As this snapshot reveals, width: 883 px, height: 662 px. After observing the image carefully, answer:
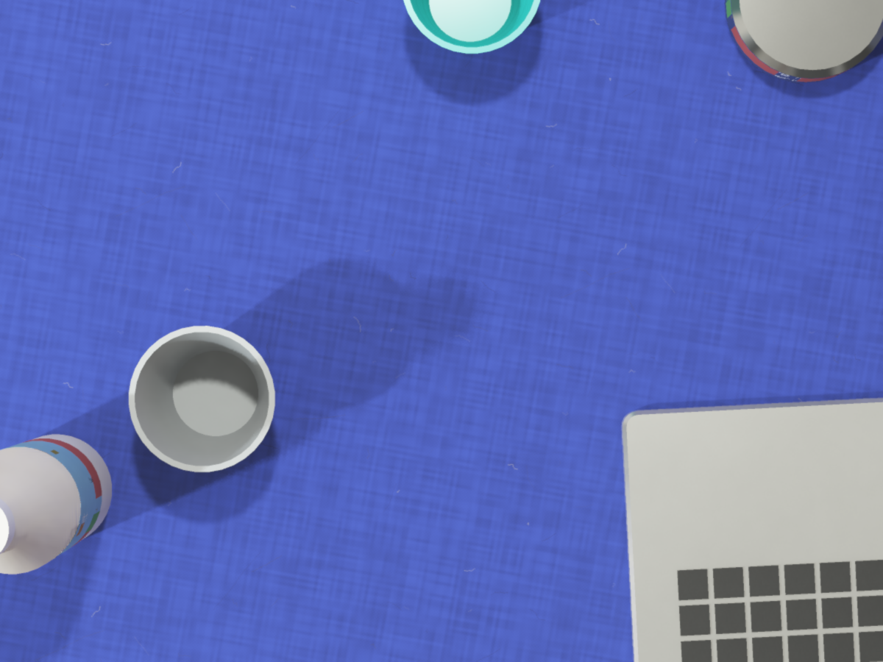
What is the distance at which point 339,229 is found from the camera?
1.32 m

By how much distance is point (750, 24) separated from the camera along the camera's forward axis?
50.43 inches

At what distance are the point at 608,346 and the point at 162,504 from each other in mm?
255

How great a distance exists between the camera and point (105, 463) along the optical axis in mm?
1319

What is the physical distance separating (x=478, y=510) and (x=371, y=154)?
0.656ft

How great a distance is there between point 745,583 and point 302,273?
28.9 cm

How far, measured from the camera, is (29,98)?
131.6cm

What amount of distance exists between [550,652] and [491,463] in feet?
0.35

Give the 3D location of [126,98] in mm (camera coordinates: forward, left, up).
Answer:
(1316, 169, 125)

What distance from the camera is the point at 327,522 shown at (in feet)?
4.33

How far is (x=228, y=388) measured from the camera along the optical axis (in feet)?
4.31

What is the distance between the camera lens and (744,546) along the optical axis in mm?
1307

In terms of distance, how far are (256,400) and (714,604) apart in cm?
26.8

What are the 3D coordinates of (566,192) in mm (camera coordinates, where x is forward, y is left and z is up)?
(1317, -67, 75)

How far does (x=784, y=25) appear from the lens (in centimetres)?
128.1

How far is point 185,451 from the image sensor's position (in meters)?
1.26

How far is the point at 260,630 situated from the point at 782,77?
1.334 feet

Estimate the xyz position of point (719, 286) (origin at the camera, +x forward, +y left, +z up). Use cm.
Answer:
(131.7, -14.9, 2.4)
